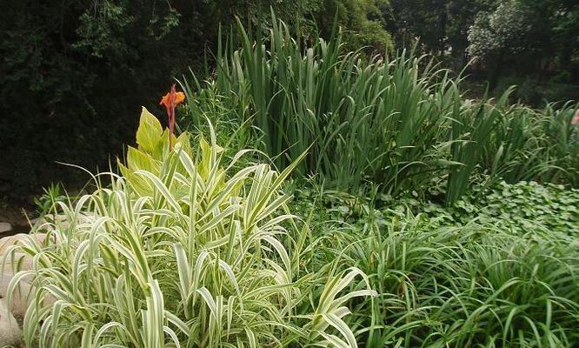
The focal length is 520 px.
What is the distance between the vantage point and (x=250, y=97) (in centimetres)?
305

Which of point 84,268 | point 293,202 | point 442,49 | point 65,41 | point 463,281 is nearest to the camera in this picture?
point 84,268

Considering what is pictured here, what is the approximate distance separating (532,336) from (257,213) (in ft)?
3.33

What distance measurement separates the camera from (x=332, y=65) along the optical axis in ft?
9.82

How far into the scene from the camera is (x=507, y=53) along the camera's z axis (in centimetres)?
1917

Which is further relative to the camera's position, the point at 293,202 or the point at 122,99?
the point at 122,99

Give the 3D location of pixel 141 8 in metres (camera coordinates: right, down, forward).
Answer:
(-1.85, -2.07, 6.52)

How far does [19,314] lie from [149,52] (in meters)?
5.68

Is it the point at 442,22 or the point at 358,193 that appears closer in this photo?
the point at 358,193

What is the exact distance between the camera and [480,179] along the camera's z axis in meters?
3.34

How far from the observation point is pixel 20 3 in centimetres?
621

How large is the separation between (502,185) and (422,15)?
2365cm

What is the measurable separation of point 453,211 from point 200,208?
166cm

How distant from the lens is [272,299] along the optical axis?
186 centimetres

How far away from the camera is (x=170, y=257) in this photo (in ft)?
5.64

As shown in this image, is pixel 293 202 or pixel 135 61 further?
pixel 135 61

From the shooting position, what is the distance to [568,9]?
16.4 m

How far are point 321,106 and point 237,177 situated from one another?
4.12 ft

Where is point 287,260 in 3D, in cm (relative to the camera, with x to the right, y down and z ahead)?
(-1, 29, 177)

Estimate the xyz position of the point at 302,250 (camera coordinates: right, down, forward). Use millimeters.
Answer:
(56, 320, 2168)

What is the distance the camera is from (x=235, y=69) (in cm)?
322

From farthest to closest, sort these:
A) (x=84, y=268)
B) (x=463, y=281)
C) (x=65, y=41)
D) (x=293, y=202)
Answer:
1. (x=65, y=41)
2. (x=293, y=202)
3. (x=463, y=281)
4. (x=84, y=268)

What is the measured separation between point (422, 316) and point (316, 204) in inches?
33.9
